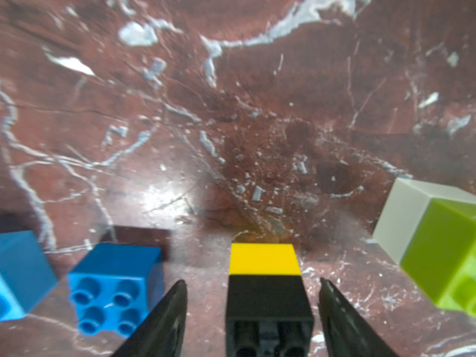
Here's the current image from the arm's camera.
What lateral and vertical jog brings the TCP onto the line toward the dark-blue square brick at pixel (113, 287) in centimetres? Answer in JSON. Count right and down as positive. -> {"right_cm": -6.1, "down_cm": -0.8}
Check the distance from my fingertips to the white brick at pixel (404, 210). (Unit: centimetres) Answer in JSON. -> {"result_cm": 7.6}
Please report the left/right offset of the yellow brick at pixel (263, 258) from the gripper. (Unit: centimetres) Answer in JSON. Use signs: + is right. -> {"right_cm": 0.4}
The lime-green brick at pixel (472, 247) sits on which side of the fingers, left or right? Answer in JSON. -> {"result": "right"}
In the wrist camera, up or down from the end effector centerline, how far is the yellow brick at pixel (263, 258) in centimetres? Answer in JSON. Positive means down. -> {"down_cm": -1.7}
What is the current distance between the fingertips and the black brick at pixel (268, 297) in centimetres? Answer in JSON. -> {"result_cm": 2.4}
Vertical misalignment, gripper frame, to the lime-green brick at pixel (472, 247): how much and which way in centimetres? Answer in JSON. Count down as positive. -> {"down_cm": -4.1}
